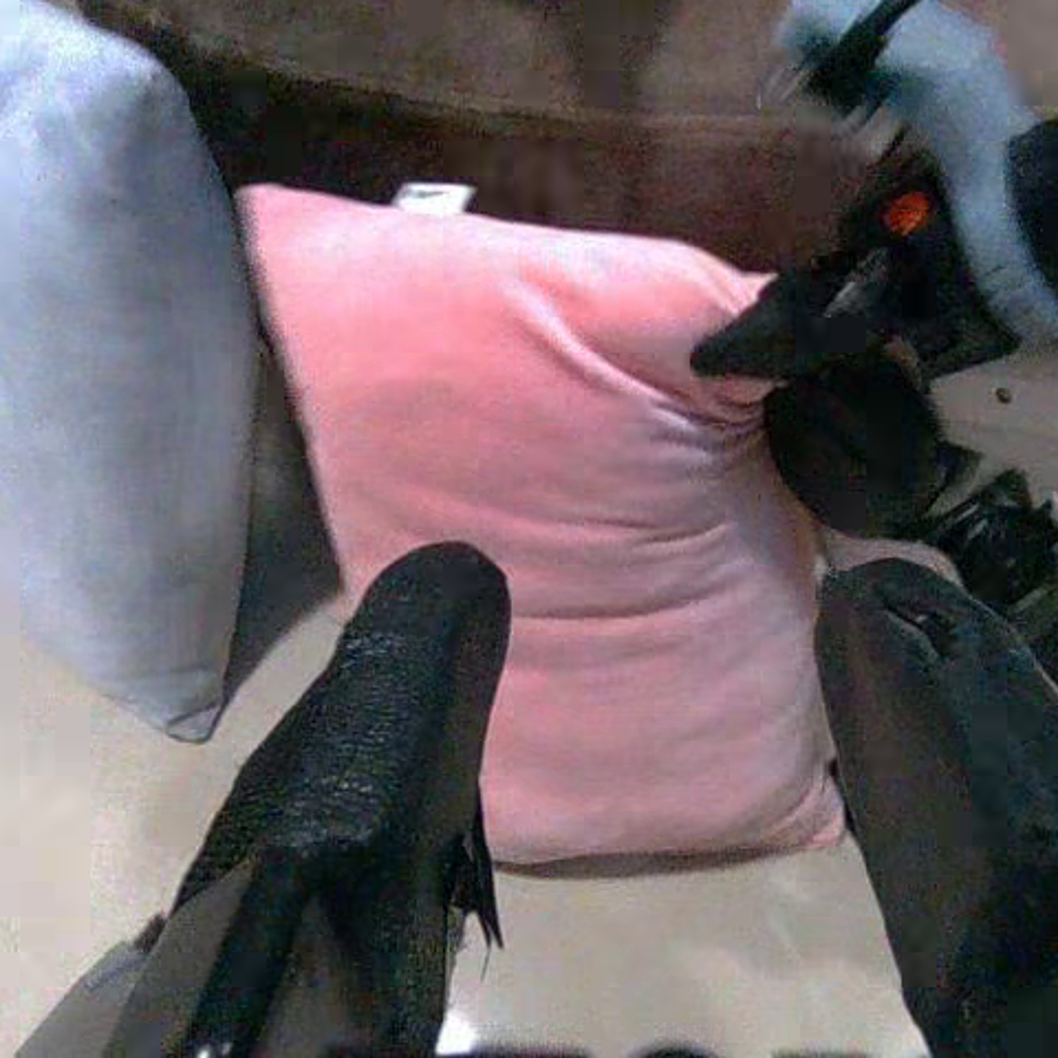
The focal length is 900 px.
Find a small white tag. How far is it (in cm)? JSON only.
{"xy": [439, 199], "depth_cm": 43.0}
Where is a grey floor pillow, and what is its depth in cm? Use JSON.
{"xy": [78, 254], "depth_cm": 41.1}
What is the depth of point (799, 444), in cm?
38.7
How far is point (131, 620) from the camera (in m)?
0.552
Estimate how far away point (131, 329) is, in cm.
44.3
